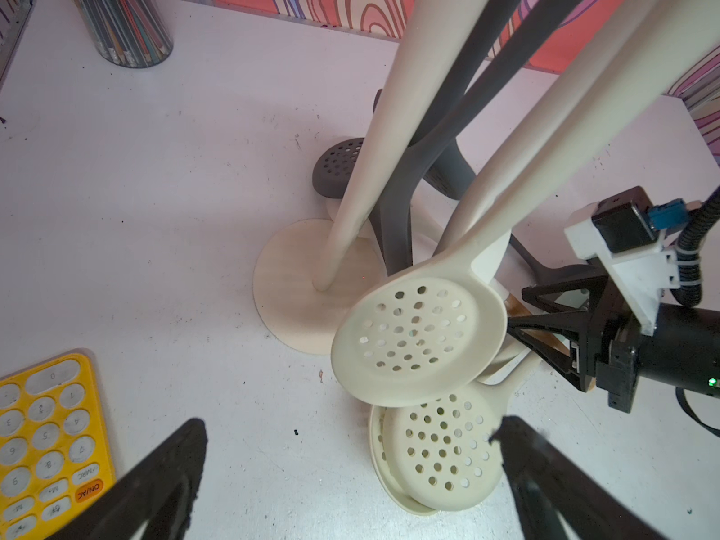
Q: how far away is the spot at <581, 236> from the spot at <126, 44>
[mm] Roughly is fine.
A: 483
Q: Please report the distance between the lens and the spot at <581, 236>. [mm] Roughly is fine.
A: 229
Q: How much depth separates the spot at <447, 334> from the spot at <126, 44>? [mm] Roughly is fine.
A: 141
